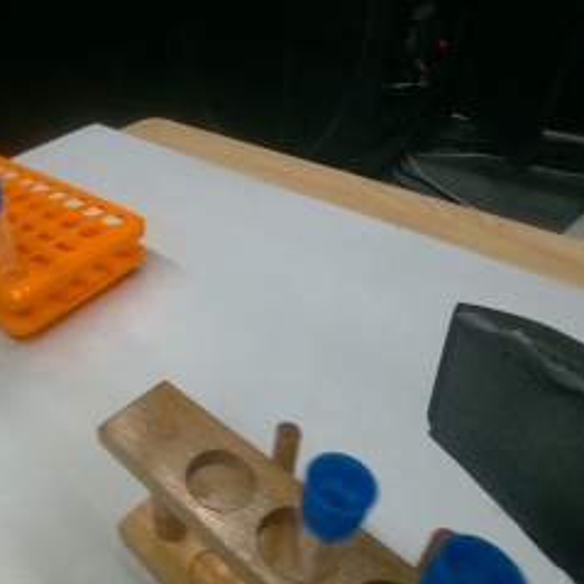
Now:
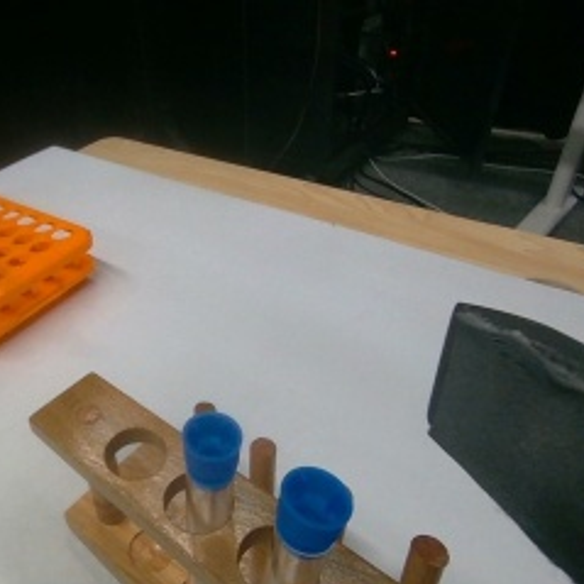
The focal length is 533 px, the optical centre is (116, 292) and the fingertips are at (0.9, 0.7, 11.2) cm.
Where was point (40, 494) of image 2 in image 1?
[89, 500]
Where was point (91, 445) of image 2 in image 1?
[169, 466]
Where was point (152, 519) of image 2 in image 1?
[229, 544]
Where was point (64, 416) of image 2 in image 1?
[136, 428]
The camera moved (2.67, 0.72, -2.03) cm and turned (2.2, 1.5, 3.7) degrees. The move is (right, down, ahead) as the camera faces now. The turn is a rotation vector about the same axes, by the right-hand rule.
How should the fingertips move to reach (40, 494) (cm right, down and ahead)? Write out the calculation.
In image 1: (89, 500)
Lens distortion: small
Corrected for the turn = (89, 500) rotated by (-2.2, -1.5, -3.7) degrees = (89, 526)
Parallax in x = 89 - 40 = 49 px
Pixels from centre = 89 - 116 = -27 px
Depth = (focal length * move right - pixels from centre * move ahead) / parallax = (533 * 2.67 - (-27) * (-2.03)) / 49 = (1423.11 - 54.81) / 49 = 1368.3 / 49 = 27.9 cm
Right of the camera = (x - centre x) * depth / focal length = (40 - 116) * 27.9 / 533 = -4.0 cm
Down from the camera = (y - centre y) * depth / focal length = (494 - 292) * 27.9 / 533 = 10.6 cm
From the fingertips = (right, down, depth) - fingertips = (-4.0, 10.6, 27.9) - (0.9, 0.7, 11.2) = (-4.9, 9.9, 16.7) cm
Between the fingers? no
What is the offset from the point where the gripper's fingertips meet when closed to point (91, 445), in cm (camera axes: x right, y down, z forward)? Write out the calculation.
In image 1: (169, 466)
Lens distortion: small
Corrected for the turn = (169, 466) rotated by (-2.2, -1.5, -3.7) degrees = (167, 485)
Parallax in x = 167 - 91 = 76 px
Pixels from centre = 167 - 116 = 51 px
Depth = (focal length * move right - pixels from centre * move ahead) / parallax = (533 * 2.67 - 51 * (-2.03)) / 76 = (1423.11 - (-103.53)) / 76 = 1526.64 / 76 = 20.1 cm
Right of the camera = (x - centre x) * depth / focal length = (91 - 116) * 20.1 / 533 = -0.9 cm
Down from the camera = (y - centre y) * depth / focal length = (445 - 292) * 20.1 / 533 = 5.8 cm
From the fingertips = (right, down, depth) - fingertips = (-0.9, 5.8, 20.1) - (0.9, 0.7, 11.2) = (-1.8, 5.1, 8.9) cm
Between the fingers? no
